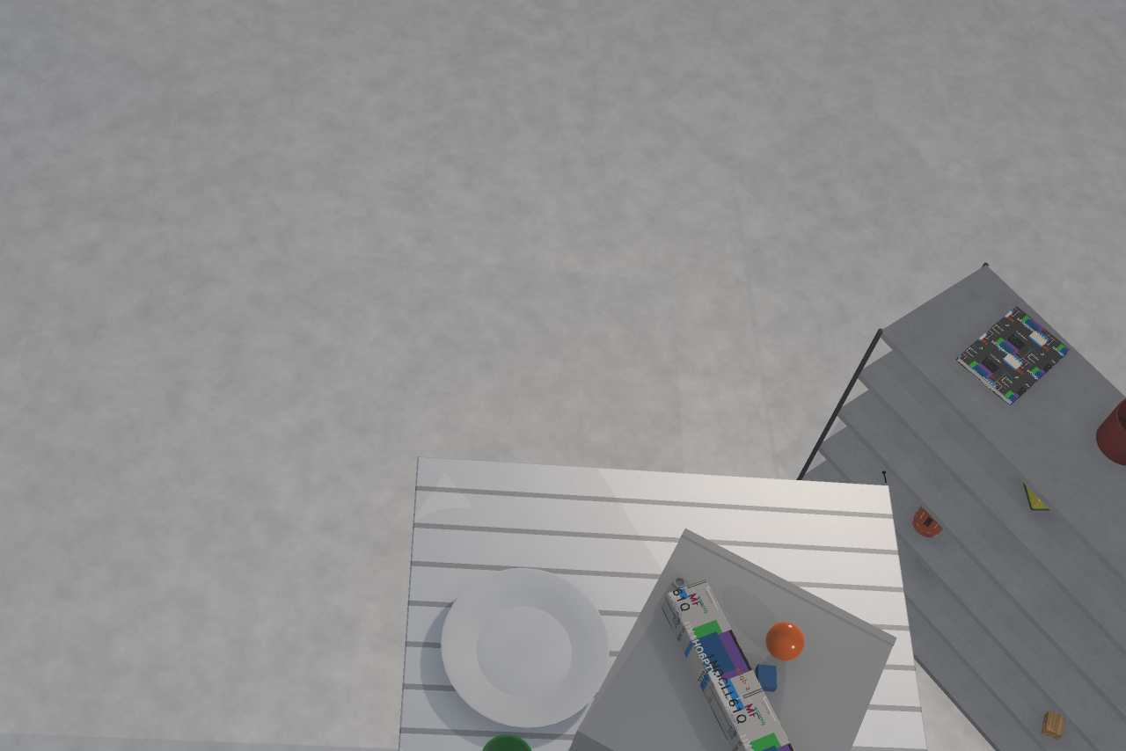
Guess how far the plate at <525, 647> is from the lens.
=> About 1.89 metres
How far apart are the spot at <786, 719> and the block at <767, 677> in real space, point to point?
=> About 0.05 metres
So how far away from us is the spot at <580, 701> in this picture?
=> About 1.84 metres
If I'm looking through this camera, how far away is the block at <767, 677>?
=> About 1.42 metres
